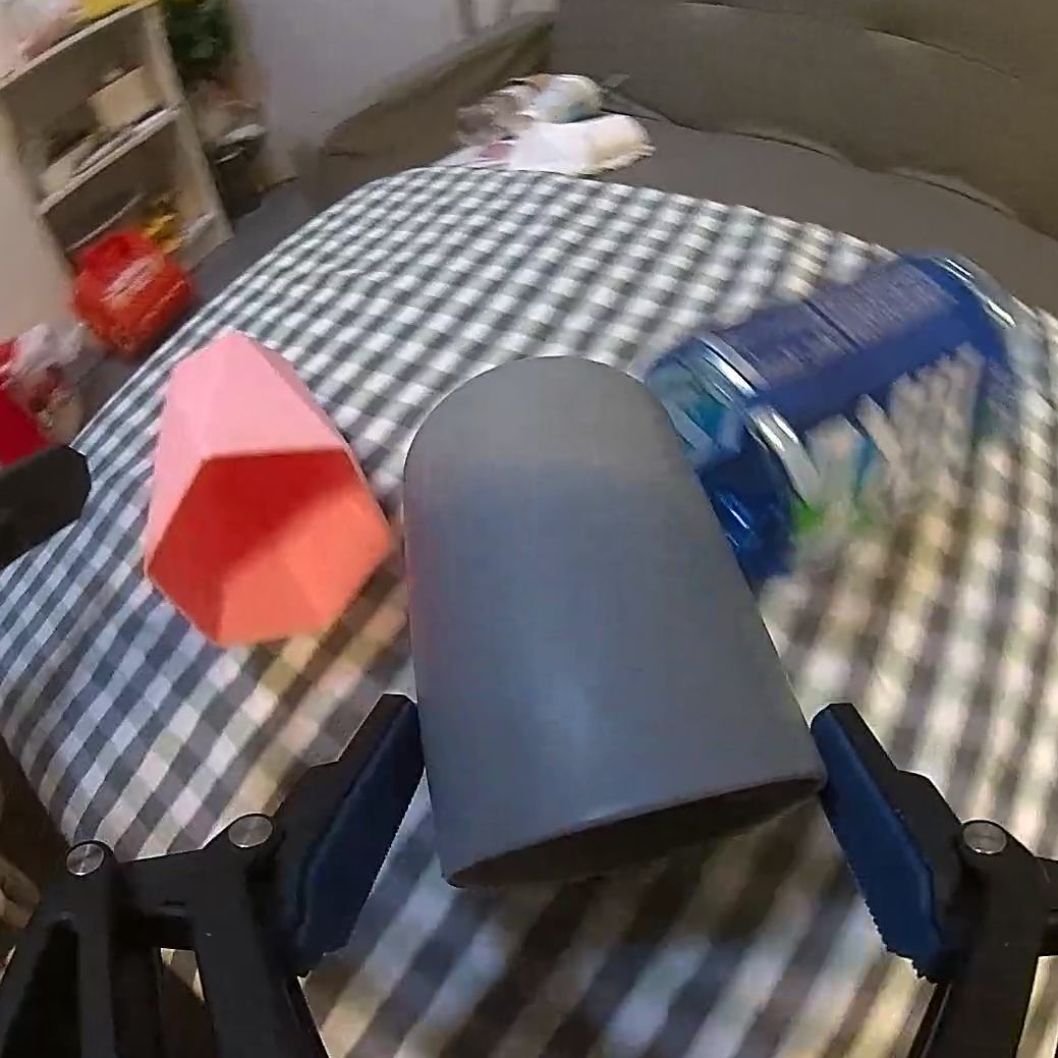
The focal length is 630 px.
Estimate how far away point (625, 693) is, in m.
0.080
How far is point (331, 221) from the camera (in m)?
0.309
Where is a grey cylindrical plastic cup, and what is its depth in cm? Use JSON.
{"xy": [610, 713], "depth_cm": 7.8}
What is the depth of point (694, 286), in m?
0.250
